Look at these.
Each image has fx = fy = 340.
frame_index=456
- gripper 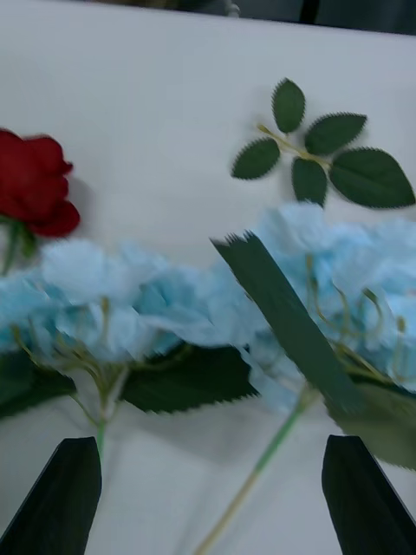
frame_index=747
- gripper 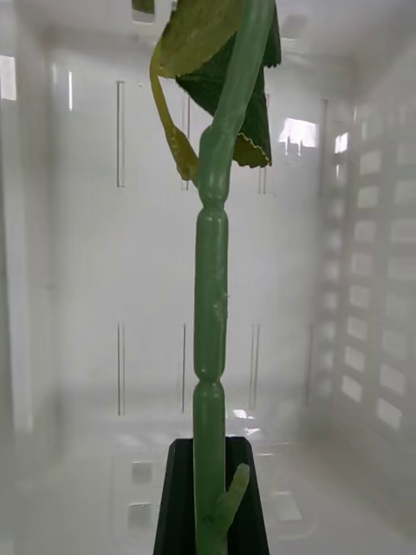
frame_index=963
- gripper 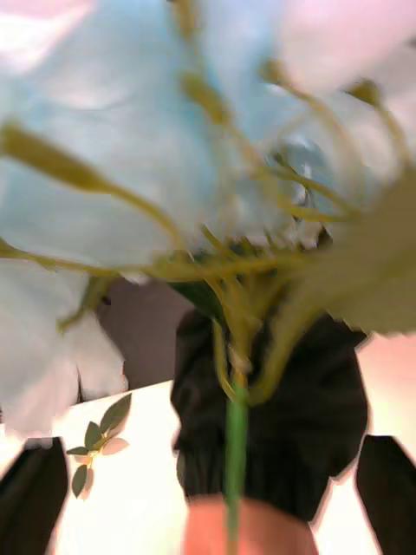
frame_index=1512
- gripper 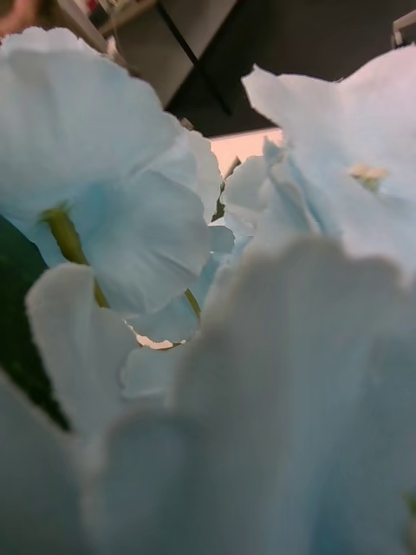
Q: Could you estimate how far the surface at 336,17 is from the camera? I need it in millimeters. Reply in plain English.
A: The surface at 336,17 sits 1909 millimeters from the camera.
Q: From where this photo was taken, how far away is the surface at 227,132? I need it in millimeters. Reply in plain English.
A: Relative to the camera, the surface at 227,132 sits at a depth of 2002 millimeters.
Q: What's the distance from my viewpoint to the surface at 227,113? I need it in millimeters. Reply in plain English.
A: The picture puts the surface at 227,113 at a depth of 2101 millimeters.
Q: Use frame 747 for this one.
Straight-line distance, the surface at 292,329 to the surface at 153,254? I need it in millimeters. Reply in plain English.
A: The straight-line distance between the surface at 292,329 and the surface at 153,254 is 129 millimeters.
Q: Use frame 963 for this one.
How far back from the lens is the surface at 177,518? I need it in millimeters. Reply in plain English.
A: Along the camera's viewing axis, the surface at 177,518 is 417 millimeters out.
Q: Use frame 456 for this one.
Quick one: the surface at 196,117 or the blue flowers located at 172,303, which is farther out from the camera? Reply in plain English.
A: Comparing the surface at 196,117 and the blue flowers located at 172,303, the more distant object is the surface at 196,117.
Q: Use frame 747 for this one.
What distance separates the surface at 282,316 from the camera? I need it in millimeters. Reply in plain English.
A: Seen from the camera, the surface at 282,316 lies at a depth of 281 millimeters.
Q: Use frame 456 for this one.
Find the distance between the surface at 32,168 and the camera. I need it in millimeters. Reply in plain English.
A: The distance between the lens and the surface at 32,168 is 237 millimeters.
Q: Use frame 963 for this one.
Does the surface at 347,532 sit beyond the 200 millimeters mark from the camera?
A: yes
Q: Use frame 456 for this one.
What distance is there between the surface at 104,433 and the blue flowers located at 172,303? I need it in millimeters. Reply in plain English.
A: The surface at 104,433 and the blue flowers located at 172,303 are 108 millimeters apart.
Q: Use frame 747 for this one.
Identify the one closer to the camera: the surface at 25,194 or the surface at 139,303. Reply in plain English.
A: Of the surface at 25,194 and the surface at 139,303, the lower depth value goes to the surface at 25,194.
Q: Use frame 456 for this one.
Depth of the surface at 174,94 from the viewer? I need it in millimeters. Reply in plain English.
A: The surface at 174,94 sits 320 millimeters from the camera.
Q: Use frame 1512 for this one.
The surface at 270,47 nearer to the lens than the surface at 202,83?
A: yes
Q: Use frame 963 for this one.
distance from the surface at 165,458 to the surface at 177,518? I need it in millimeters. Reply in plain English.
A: Going straight from the surface at 165,458 to the surface at 177,518 covers 76 millimeters.
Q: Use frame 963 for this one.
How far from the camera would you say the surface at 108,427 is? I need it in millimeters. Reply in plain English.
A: The depth of the surface at 108,427 is 562 millimeters.
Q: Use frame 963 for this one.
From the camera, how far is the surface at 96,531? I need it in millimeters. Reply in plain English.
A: The distance from the camera to the surface at 96,531 is 467 millimeters.
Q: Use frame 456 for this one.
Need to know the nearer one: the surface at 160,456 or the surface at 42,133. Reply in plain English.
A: From the camera's viewpoint, the closer of the surface at 160,456 and the surface at 42,133 is the surface at 160,456.
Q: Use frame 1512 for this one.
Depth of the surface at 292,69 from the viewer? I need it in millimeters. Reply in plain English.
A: From where the picture was taken, the surface at 292,69 is about 1914 millimeters away.
